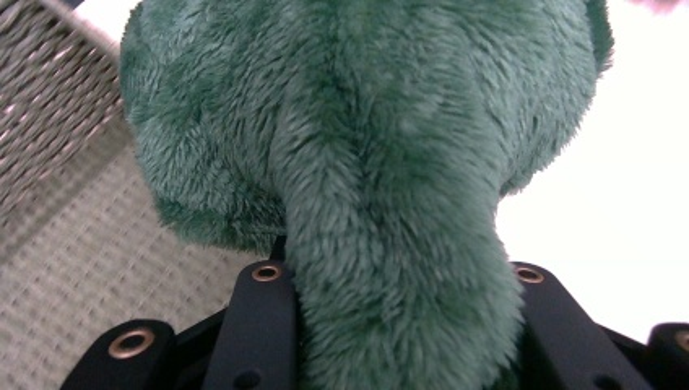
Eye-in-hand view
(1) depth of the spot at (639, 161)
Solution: Approx. 27.6 centimeters
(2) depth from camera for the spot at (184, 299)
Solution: Approx. 26.1 centimeters
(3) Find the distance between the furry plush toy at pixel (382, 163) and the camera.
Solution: Approx. 7.1 centimeters
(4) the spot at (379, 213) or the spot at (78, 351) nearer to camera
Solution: The spot at (379, 213)
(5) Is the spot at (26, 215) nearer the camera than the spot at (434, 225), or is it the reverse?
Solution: The spot at (434, 225)
